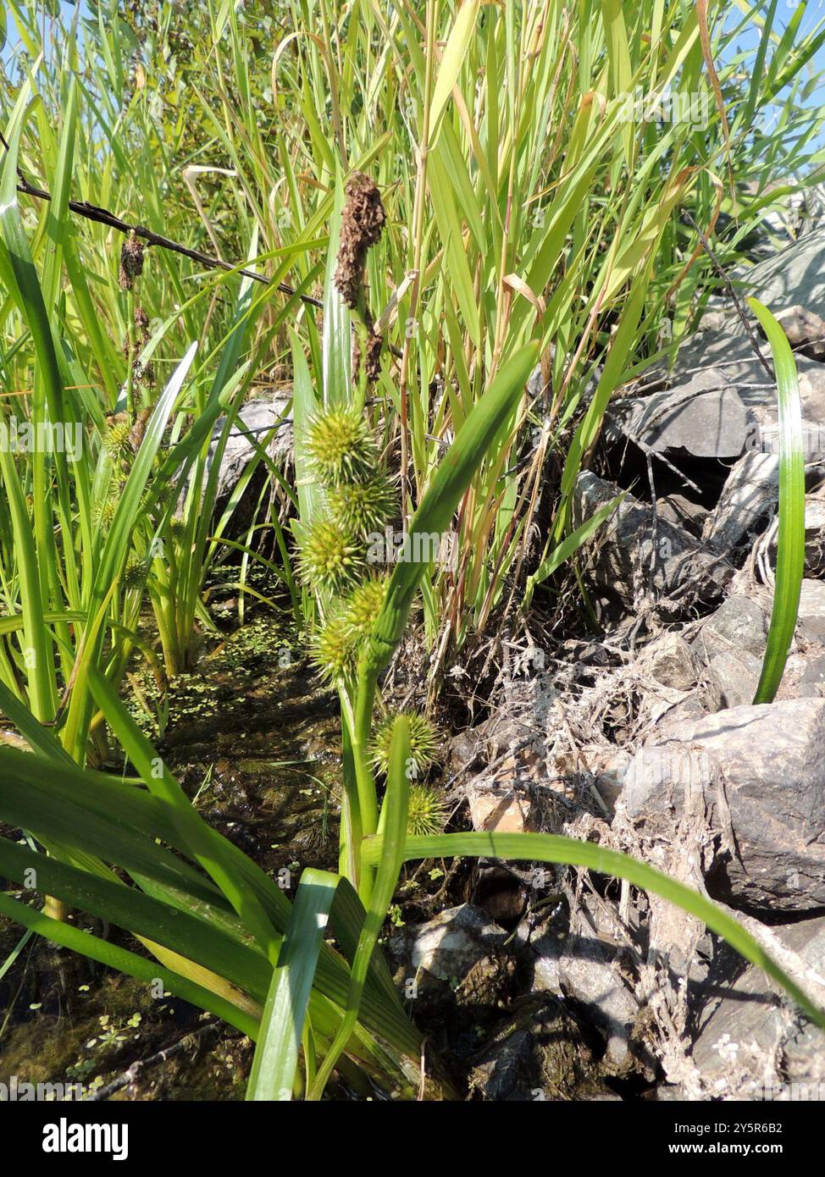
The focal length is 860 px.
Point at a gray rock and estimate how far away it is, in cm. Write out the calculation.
Position in the image: (589, 974)
Opposite edges: (550, 920), (626, 1056)
Size in pixels = √((626 − 550)² + (1056 − 920)²) = 156 px
True size ≈ 11.6 cm
Depth = focal length × true size / size in pixels = 860 × 11.6 / 156 = 63.9 cm
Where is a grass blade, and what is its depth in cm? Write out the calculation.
Position in the image: (786, 510)
Opposite edges: (772, 316), (772, 700)
Size in pixels = 700 − 316 = 384 px
True size ≈ 26.6 cm
Depth = focal length × true size / size in pixels = 860 × 26.6 / 384 = 59.6 cm
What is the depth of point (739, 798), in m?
0.62
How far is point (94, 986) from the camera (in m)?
0.65
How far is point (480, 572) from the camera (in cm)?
79.5
